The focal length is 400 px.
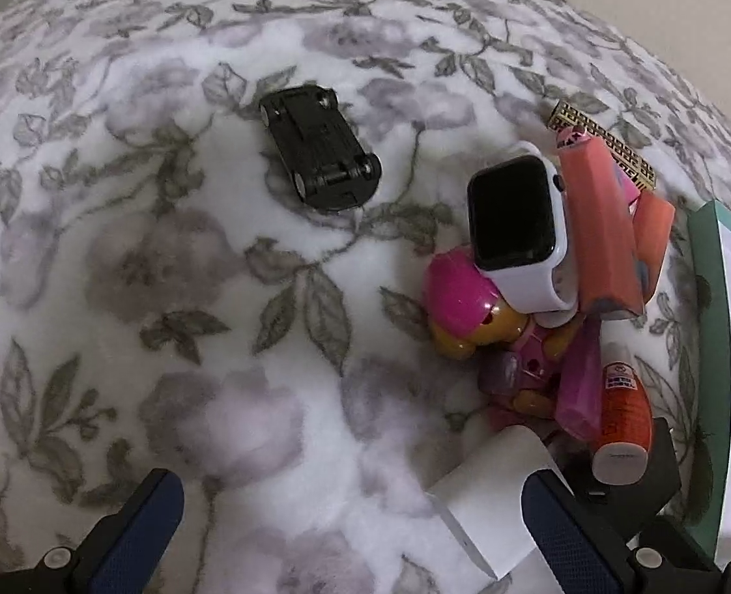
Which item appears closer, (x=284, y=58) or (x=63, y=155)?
(x=63, y=155)

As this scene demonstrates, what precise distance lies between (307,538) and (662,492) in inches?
6.56

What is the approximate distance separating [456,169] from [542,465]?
0.550ft

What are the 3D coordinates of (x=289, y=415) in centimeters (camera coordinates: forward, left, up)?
(16.6, 3.3, -5.1)

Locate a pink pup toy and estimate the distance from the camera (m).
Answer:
(467,302), 0.146 m

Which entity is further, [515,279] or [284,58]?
[284,58]

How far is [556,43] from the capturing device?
0.312m

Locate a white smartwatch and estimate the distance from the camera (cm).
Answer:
[516,224], 13.0 cm

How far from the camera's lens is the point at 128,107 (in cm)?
21.7

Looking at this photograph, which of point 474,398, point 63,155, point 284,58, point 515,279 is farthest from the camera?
point 284,58

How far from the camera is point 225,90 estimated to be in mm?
228

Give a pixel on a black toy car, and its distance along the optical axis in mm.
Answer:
(320, 155), 182 mm

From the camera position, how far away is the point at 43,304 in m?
0.166

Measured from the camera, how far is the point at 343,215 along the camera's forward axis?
204 mm

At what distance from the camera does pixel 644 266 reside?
167 mm

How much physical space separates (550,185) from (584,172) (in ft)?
0.116

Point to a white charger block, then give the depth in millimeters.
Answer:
(487,507), 132 millimeters

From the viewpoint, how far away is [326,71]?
0.797 feet

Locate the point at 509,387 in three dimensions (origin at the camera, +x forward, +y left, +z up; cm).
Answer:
(15.2, -5.9, -3.5)

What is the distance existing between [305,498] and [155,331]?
10.4 cm

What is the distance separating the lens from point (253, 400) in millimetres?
166
